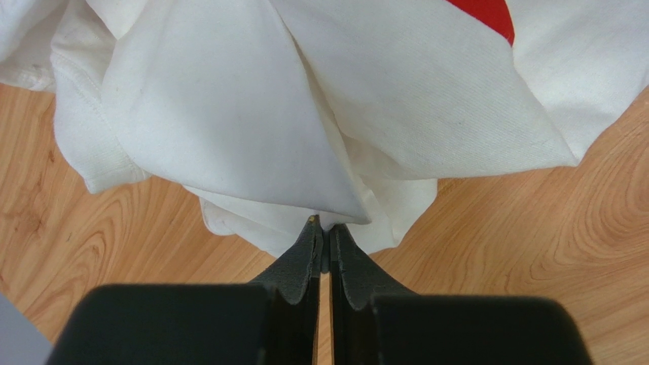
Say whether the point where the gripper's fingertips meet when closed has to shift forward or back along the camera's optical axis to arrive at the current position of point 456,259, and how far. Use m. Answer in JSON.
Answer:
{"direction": "forward", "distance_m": 0.029}

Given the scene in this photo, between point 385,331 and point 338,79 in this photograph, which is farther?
point 338,79

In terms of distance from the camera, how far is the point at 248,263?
21.9 centimetres

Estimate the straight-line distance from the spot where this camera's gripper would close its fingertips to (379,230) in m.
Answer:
0.042

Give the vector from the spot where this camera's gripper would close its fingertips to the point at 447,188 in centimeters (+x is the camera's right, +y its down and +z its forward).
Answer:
(6.2, -1.8, 2.0)

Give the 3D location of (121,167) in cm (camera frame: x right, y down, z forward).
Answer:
(-10.5, -0.9, 16.5)

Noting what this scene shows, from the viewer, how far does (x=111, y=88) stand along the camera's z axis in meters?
0.152

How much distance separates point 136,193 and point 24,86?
0.282 feet

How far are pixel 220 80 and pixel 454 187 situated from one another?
121 millimetres

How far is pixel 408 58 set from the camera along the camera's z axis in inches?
4.04

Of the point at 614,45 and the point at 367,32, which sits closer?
the point at 367,32

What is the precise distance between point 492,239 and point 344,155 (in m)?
0.097

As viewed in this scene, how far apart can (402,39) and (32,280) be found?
0.371m

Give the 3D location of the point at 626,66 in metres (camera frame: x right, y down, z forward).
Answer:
(0.113, -0.045, 0.124)

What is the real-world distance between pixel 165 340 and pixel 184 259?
226 millimetres

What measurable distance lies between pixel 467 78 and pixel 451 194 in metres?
0.081

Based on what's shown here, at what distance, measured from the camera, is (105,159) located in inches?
6.27

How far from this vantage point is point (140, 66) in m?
0.145

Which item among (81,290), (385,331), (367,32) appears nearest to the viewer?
(385,331)

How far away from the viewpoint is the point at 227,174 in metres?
0.138

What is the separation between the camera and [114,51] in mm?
157

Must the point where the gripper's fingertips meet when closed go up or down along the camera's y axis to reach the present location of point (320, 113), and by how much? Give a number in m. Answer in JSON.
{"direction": "up", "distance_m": 0.046}

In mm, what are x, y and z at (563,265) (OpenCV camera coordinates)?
(117, 40, 163)

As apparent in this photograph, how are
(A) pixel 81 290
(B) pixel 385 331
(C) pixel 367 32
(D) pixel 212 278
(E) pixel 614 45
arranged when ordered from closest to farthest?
(B) pixel 385 331, (C) pixel 367 32, (E) pixel 614 45, (D) pixel 212 278, (A) pixel 81 290

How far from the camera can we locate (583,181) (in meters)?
0.151

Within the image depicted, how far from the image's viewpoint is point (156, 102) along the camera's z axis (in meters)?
0.141

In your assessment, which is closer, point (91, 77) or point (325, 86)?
point (325, 86)
